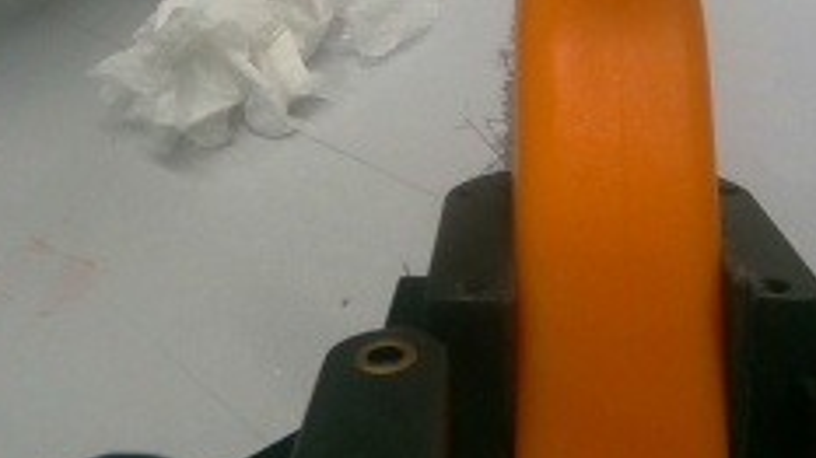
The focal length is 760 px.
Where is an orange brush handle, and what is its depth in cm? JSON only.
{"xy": [621, 379], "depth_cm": 7.8}
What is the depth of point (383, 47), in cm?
32.3
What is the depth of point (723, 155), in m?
0.242
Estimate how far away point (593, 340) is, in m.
0.079
